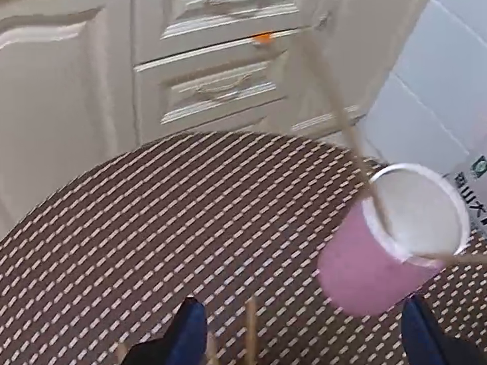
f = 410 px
<question>Facing the same way as the lens, would the pink cup be off to your right or left?</question>
<answer>right</answer>
<question>The pink cup would fall on which page of a book spread, right or left, if the image is printed mirrored?</question>
<answer>left</answer>
